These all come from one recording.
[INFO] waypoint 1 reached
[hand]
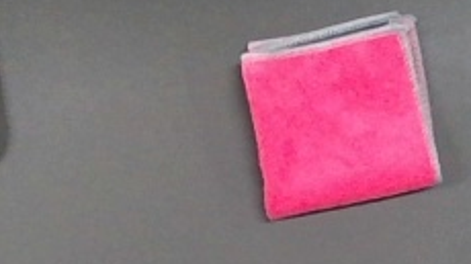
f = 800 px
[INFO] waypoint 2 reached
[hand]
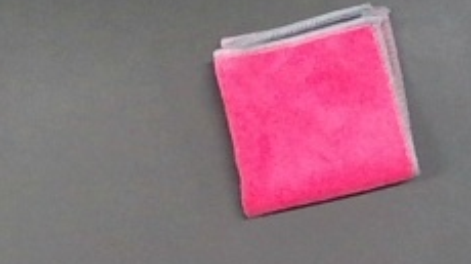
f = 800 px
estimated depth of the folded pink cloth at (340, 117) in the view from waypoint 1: 536 mm
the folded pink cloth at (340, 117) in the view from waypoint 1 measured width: 117 mm
